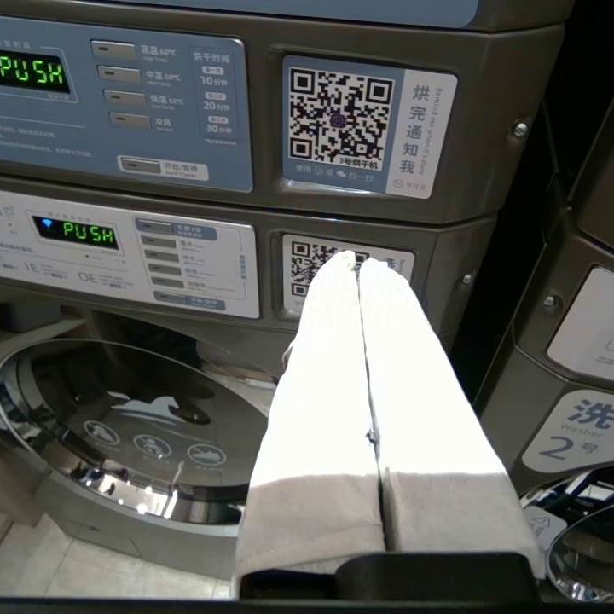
**The QR sticker near (341, 101) width?**
approximately 6.0 cm

**Between the QR sticker near (341, 101) and the display reading PUSH near (0, 66), what's the distance?**
approximately 21.0 cm

